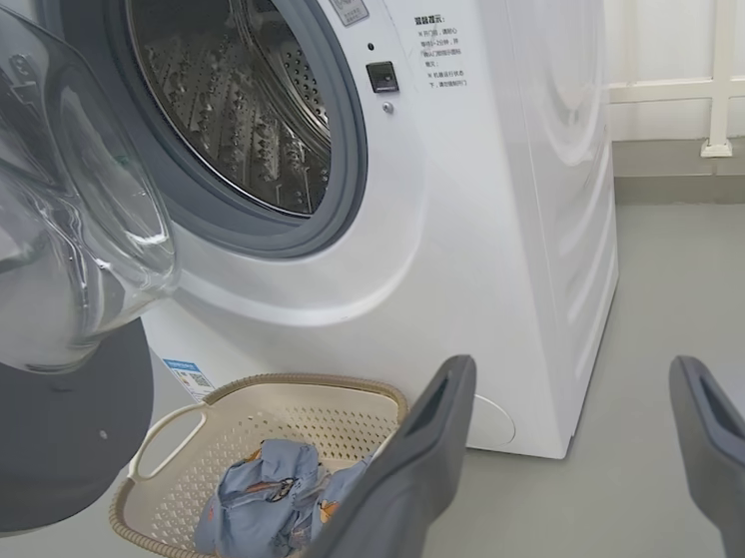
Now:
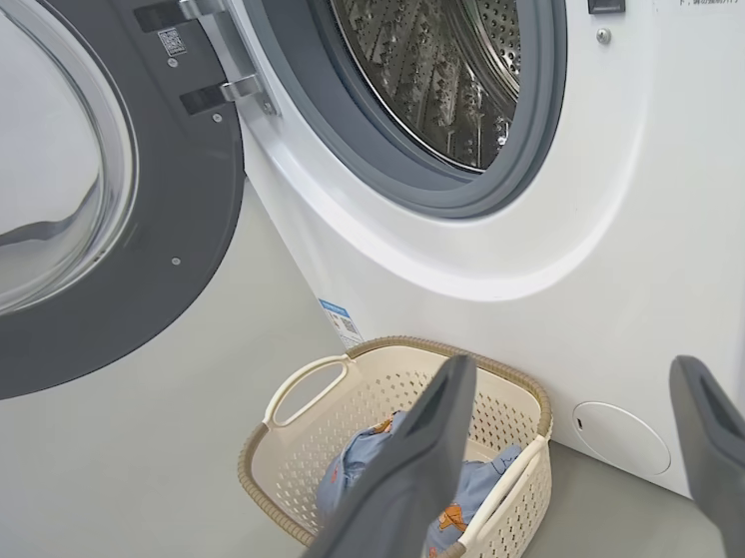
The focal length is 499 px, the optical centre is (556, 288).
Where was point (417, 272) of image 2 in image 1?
[264, 312]
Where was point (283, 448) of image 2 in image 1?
[155, 494]
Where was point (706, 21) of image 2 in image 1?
[450, 98]
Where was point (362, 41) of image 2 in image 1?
[178, 112]
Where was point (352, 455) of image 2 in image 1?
[226, 487]
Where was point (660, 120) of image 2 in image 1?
[437, 163]
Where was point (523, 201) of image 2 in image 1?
[350, 235]
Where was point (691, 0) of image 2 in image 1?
[438, 84]
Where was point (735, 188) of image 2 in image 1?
[496, 204]
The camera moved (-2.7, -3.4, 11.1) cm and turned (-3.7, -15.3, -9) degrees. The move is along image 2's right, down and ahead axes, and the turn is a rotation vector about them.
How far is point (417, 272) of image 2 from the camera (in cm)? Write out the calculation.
Same point in image 1: (264, 312)
Lens distortion: small
With the camera's turn undone = (264, 312) rotated by (3.7, 15.3, 9) degrees = (423, 247)
Disparity in y = 247 - 272 = -25 px
Pixels from centre = 247 - 288 = -41 px
Depth = (focal length * move down - pixels from centre * move ahead) / disparity = (499 * (-3.4) - (-41) * 11.1) / (-25) = (-1696.6 - (-455.1)) / (-25) = -1241.5 / (-25) = 49.7 cm
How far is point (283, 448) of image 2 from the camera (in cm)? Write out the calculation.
Same point in image 1: (155, 494)
Lens distortion: too large to triangulate
Estimated depth ~ 49.2 cm
